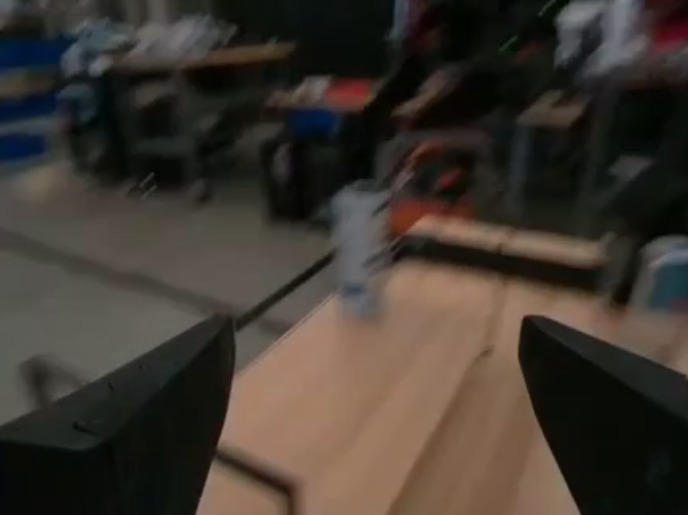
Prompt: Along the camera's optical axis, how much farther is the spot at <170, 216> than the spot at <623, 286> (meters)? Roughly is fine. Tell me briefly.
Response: Roughly 2.94m.

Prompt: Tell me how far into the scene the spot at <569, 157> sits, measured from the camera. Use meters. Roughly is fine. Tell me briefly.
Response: I'd estimate 3.14m.

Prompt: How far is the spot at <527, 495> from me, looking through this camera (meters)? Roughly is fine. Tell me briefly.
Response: Depth: 0.43m.

